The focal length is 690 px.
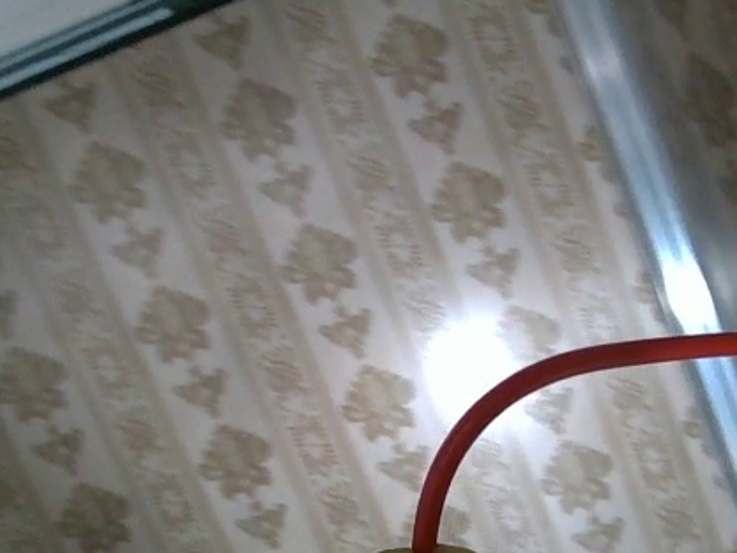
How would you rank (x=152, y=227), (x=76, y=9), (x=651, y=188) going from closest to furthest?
(x=651, y=188) → (x=152, y=227) → (x=76, y=9)

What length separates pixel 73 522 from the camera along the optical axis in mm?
632

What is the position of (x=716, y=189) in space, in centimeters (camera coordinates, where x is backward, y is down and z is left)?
(-51.4, -6.6, -26.6)

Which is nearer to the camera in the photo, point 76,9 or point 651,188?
point 651,188

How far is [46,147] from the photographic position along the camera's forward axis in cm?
61.3

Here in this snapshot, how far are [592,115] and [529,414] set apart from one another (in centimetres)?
26.6

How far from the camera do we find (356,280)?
60.8 centimetres

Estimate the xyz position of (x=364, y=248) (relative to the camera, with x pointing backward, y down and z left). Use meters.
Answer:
(-0.606, -0.024, 0.002)

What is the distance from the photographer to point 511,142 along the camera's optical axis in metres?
0.593

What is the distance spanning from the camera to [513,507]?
0.615 m

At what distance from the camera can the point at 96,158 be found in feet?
2.005

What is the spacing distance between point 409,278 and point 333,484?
20.0 centimetres

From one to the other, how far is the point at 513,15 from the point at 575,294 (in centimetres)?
24.2

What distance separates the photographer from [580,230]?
0.594 meters

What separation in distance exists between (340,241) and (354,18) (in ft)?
0.612

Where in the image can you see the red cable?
(550, 373)

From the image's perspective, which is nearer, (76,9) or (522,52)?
(522,52)

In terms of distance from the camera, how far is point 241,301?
614 millimetres
